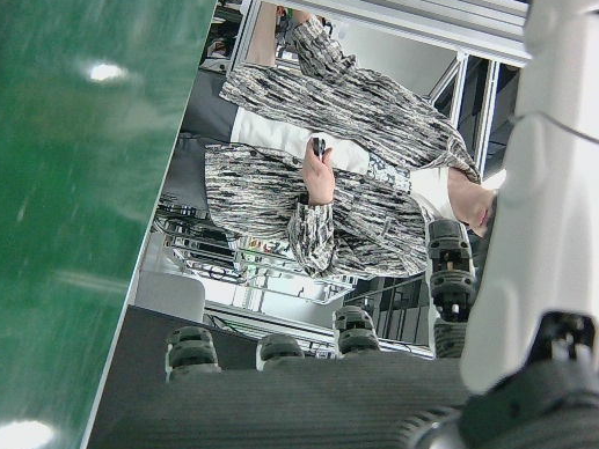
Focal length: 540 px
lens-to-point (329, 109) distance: 1.18 m
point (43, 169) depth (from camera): 0.13 m
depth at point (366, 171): 1.21 m
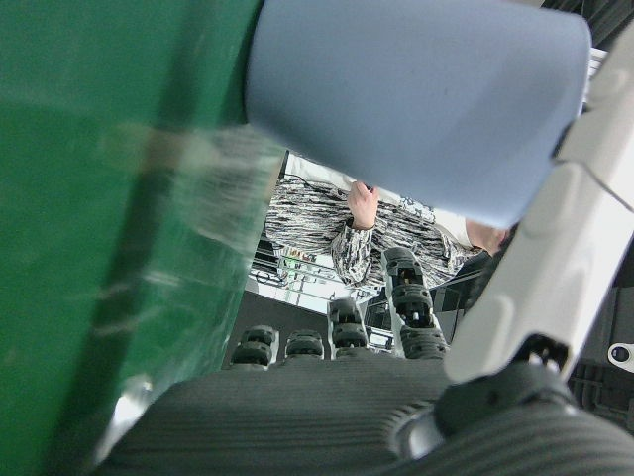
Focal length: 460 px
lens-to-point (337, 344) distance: 0.24 m
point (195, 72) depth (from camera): 0.10 m
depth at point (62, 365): 0.08 m
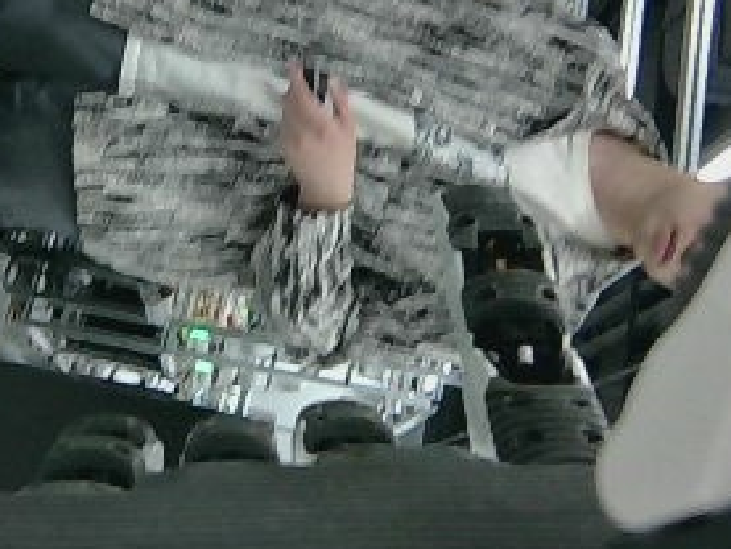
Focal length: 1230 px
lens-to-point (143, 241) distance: 1.43 m
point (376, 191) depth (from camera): 1.45 m
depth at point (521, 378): 0.20 m
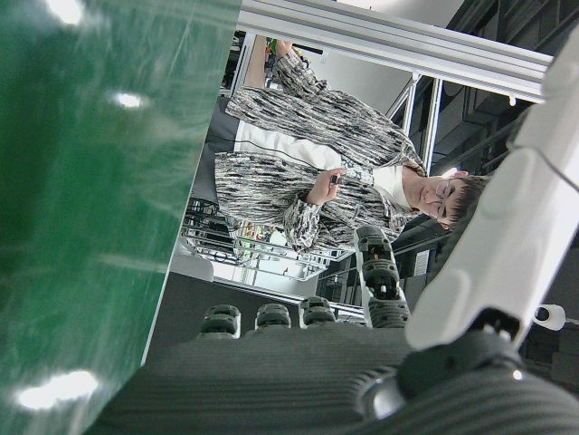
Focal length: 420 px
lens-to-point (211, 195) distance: 1.25 m
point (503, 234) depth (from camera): 0.07 m
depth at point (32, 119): 0.09 m
